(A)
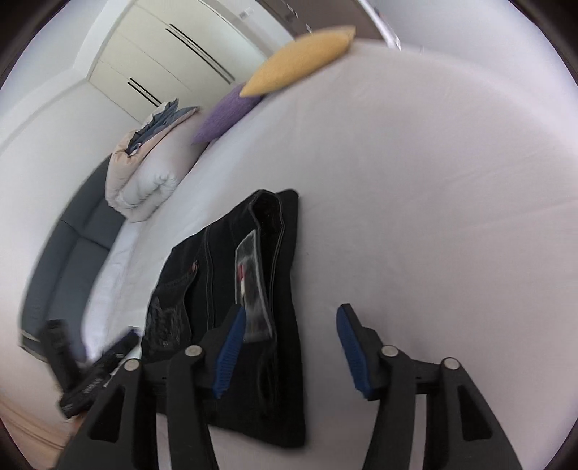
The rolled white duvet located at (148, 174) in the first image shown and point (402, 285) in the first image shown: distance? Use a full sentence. The distance separating the rolled white duvet located at (148, 174) in the first image shown and point (402, 285) in the first image shown is roughly 1133mm.
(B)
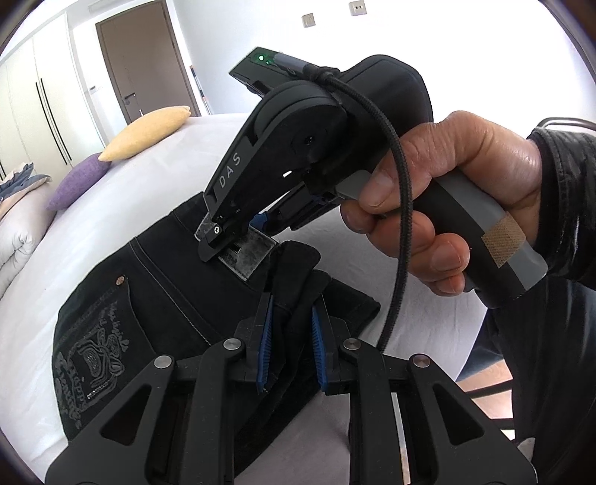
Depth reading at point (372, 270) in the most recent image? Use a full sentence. Measured from the camera, point (372, 270) in the most recent image is 159mm away.
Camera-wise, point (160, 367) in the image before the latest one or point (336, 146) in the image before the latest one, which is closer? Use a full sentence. Of point (160, 367) in the image before the latest one and point (336, 146) in the image before the latest one, the camera is closer to point (160, 367) in the image before the latest one.
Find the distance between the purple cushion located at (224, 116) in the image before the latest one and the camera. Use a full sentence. The distance between the camera and the purple cushion located at (224, 116) in the image before the latest one comes out to 840mm.
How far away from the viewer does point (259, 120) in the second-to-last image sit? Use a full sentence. The range from the camera to point (259, 120) in the second-to-last image is 569mm.
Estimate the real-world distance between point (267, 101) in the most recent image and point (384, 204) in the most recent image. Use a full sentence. Measured in 3D, the distance from point (267, 101) in the most recent image to point (384, 204) in the most recent image is 60mm.
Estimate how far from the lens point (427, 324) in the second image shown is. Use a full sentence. From where the picture was taken, point (427, 324) in the second image shown is about 122mm away.
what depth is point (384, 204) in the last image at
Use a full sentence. From where the picture was taken, point (384, 204) in the last image is about 86mm away.
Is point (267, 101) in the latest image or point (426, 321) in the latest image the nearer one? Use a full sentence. Of point (267, 101) in the latest image and point (426, 321) in the latest image, nearest the camera position is point (267, 101) in the latest image.
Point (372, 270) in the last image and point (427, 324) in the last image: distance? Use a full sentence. Point (372, 270) in the last image and point (427, 324) in the last image sit about 56mm from each other.
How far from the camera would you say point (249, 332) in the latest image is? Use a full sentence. The camera sees point (249, 332) in the latest image at a depth of 83mm.
